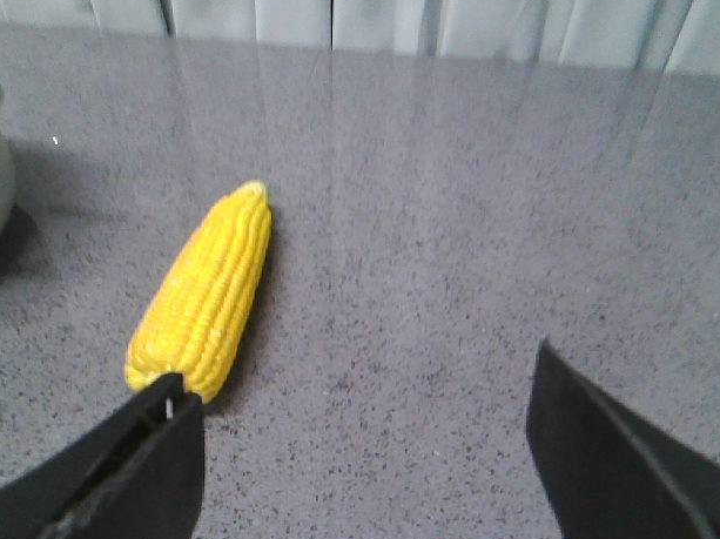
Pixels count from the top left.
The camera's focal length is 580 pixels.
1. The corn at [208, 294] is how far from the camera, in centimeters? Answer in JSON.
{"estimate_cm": 30.3}
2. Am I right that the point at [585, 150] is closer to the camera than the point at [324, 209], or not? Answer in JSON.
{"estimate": false}
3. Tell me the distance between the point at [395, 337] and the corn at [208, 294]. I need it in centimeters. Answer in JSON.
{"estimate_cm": 11.3}
